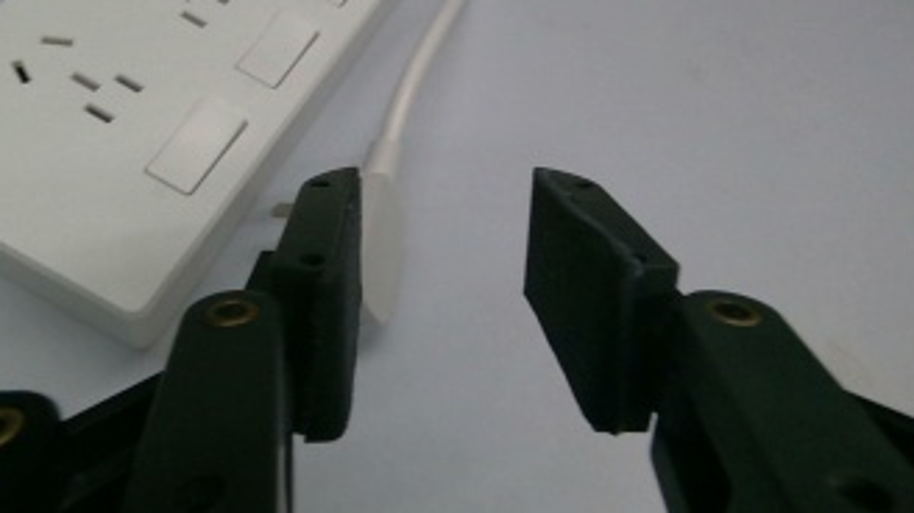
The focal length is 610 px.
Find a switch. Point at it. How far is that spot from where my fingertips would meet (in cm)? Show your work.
Where the fingertips would meet: pixel (458, 225), depth ≈ 11.2 cm
Switch: pixel (213, 124), depth ≈ 17.0 cm
Ahead = object depth - fingertip depth = 17.0 - 11.2 = 5.8 cm
Right of the fingertips ≈ -6.4 cm
Down from the fingertips ≈ -2.8 cm
Straight-line distance = √(ahead² + right² + down²) = √(5.8² + (-6.4)² + (-2.8)²) = 9.1 cm
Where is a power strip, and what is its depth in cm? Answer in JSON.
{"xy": [76, 140], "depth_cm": 15.7}
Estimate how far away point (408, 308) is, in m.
0.190
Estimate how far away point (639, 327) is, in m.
0.079
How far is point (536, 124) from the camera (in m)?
0.244
